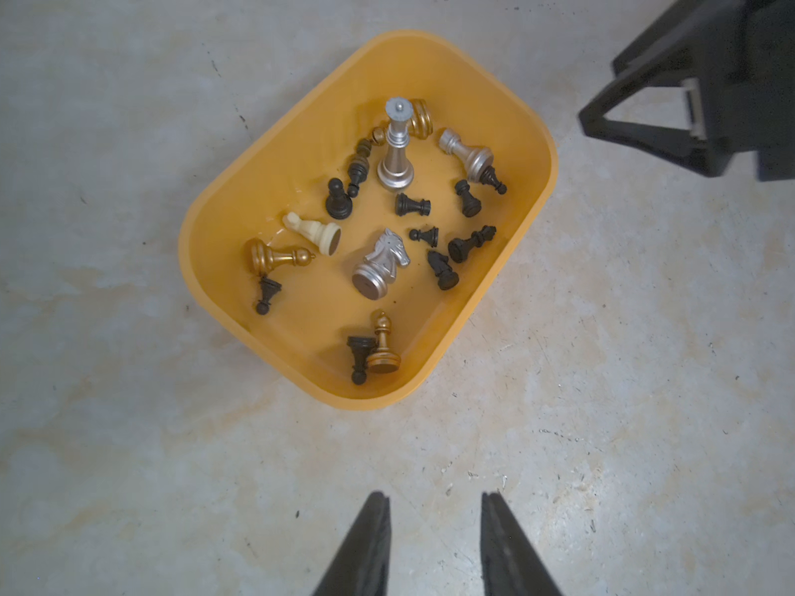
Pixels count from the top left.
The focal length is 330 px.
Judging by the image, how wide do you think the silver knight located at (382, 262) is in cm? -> 2.6 centimetres
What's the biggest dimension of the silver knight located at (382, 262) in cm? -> 5.2 centimetres
